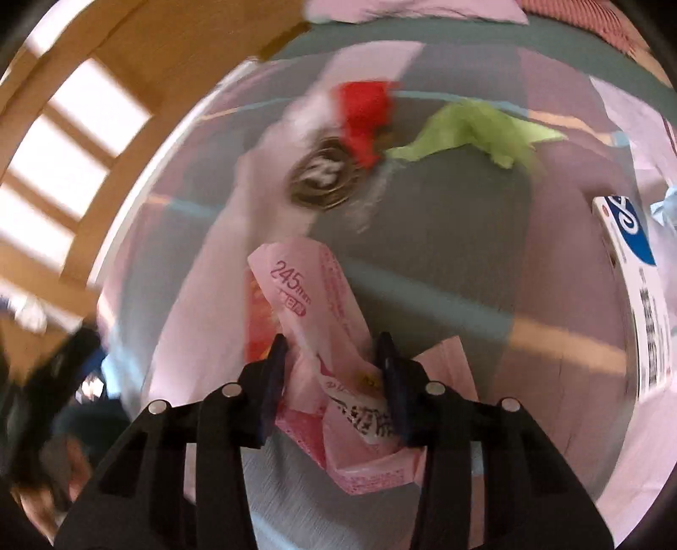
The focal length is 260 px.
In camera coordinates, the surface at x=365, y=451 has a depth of 83 millimetres.
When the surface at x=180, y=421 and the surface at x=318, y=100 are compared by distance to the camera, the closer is the surface at x=180, y=421.
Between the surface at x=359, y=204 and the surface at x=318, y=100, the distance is 186 millimetres.
